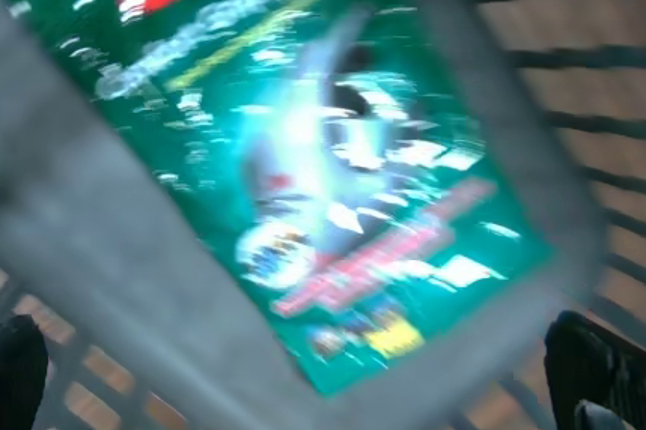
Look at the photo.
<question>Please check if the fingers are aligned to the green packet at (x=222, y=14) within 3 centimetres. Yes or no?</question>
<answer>no</answer>
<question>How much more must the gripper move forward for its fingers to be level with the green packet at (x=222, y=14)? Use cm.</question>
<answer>Approximately 12.9 centimetres.</answer>
